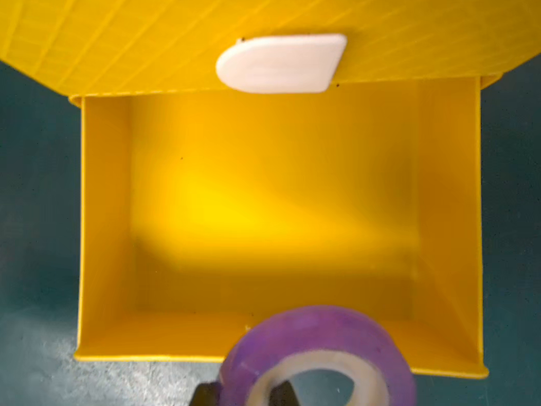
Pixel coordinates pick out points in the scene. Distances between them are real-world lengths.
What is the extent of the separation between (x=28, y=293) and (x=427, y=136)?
273 mm

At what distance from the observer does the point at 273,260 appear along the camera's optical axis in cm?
22.3

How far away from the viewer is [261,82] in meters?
0.116

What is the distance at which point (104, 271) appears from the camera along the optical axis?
0.177m

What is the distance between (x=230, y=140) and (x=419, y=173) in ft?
0.394

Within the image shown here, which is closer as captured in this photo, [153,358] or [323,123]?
[153,358]

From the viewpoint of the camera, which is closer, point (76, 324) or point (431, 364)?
point (431, 364)

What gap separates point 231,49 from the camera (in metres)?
0.101

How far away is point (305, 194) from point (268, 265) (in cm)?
4.8

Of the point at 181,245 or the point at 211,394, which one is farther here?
the point at 181,245

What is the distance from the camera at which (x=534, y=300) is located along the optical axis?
0.762ft

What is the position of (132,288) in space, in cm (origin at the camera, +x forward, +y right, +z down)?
(21.2, -8.9, 5.1)

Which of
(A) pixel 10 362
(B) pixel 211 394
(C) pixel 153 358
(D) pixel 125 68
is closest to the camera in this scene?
(B) pixel 211 394

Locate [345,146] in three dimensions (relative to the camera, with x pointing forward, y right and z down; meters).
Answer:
(0.230, 0.046, -0.033)

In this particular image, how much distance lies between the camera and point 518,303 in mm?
232

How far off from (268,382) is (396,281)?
0.529 ft

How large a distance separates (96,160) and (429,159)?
187 millimetres

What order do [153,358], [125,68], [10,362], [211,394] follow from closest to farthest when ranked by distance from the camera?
[211,394]
[125,68]
[153,358]
[10,362]

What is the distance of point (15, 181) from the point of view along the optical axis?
8.63 inches

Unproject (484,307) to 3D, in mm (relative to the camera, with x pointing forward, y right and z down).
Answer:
(231, 130, 60)

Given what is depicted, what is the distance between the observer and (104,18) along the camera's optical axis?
84 mm

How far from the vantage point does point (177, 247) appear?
0.218m

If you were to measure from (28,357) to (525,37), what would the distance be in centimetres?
29.5
